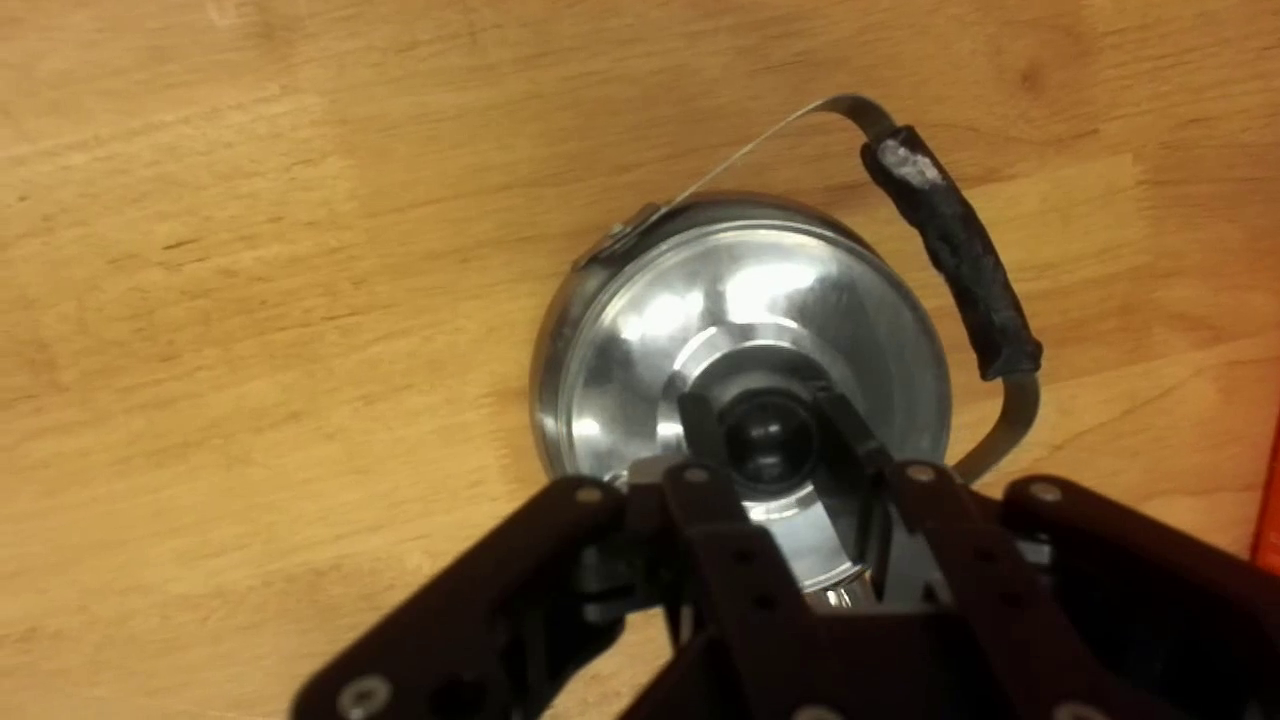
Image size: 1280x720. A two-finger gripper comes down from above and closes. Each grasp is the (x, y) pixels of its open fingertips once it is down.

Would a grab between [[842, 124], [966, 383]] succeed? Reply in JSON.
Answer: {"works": true}

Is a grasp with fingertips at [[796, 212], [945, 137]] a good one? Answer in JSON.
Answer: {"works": true}

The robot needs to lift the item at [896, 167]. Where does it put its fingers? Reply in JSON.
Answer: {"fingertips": [[827, 272], [1011, 239]]}

